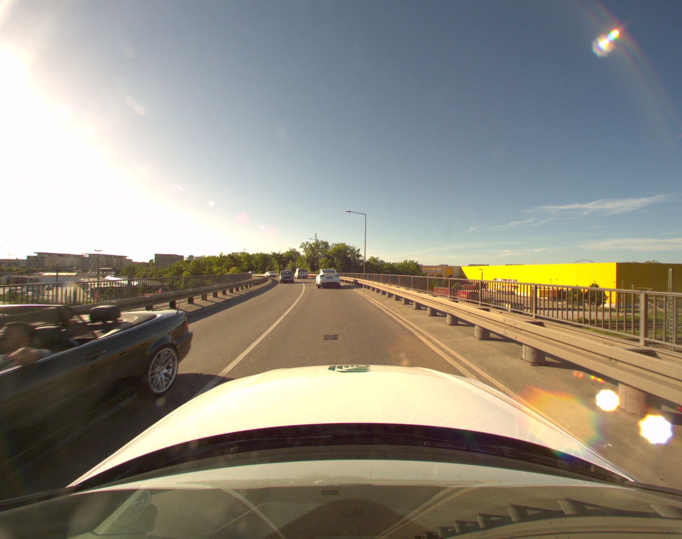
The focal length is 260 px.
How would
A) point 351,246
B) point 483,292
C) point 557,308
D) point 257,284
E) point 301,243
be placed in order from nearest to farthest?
1. point 557,308
2. point 483,292
3. point 257,284
4. point 351,246
5. point 301,243

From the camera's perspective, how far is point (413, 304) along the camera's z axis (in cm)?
922

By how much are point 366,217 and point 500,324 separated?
28909 mm

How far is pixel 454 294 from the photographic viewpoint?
1182 centimetres

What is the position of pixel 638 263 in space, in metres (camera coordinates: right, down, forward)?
(86.86, -1.19, 75.80)

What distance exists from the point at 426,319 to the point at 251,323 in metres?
5.08

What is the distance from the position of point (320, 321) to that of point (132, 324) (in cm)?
475

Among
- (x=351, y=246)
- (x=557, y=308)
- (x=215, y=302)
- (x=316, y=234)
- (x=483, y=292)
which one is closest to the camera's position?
(x=557, y=308)

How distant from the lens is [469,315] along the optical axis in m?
5.06

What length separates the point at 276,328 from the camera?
671 cm

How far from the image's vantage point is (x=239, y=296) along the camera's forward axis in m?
15.1

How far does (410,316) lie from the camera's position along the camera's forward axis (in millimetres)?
7811

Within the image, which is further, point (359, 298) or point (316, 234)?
point (316, 234)

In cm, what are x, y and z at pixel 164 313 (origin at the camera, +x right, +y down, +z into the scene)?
(-272, 67, 382)

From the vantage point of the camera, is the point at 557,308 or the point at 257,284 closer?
the point at 557,308

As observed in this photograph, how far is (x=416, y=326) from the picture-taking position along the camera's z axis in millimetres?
6525

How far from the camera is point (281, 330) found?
659 centimetres

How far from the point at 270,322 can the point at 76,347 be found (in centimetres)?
532

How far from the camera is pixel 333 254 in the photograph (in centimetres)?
6047

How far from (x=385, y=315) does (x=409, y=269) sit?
228 feet

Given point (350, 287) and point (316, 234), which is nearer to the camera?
point (350, 287)

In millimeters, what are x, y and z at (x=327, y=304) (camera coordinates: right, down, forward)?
(-797, 1574, 11067)

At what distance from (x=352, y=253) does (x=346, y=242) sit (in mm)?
2941
